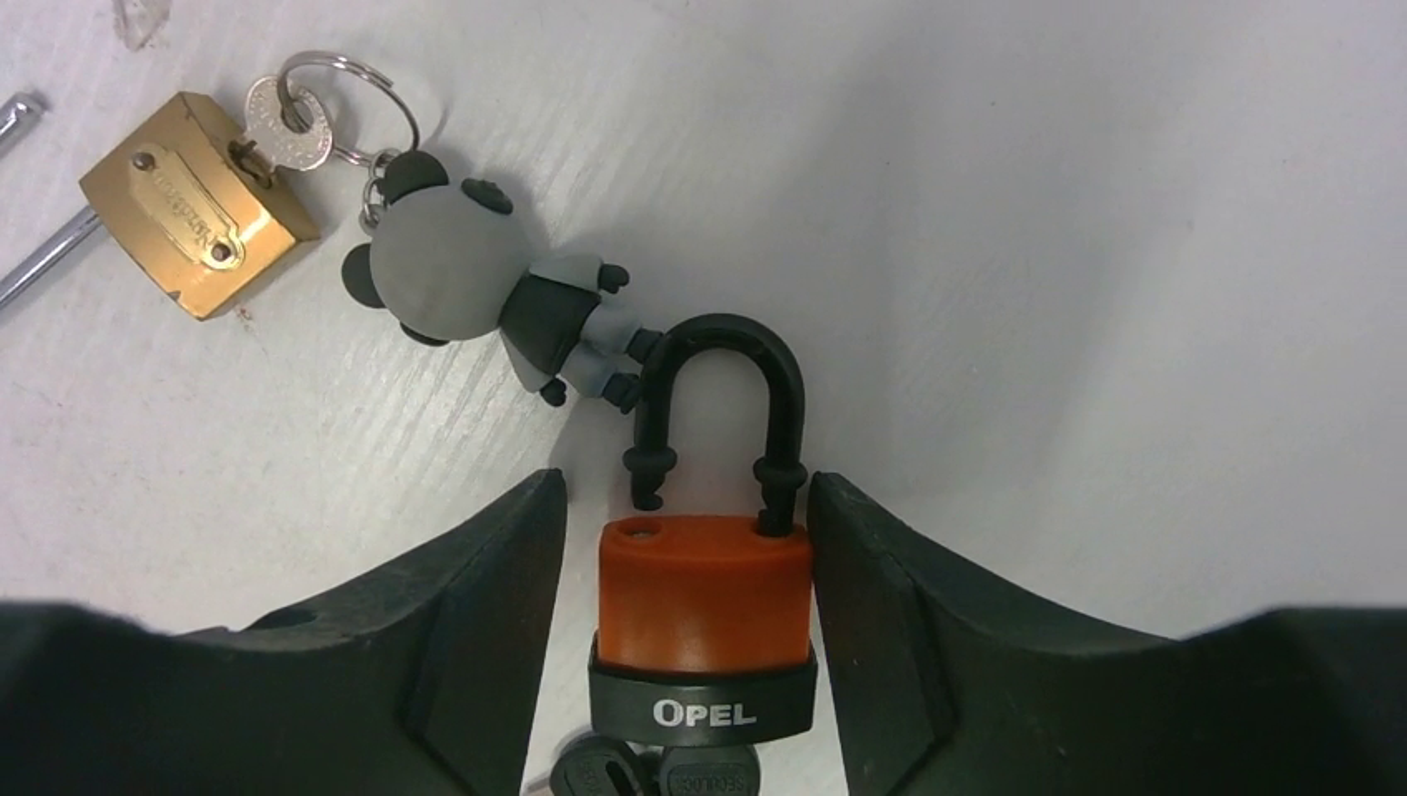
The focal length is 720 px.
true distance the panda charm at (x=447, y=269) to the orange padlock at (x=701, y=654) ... 82 mm
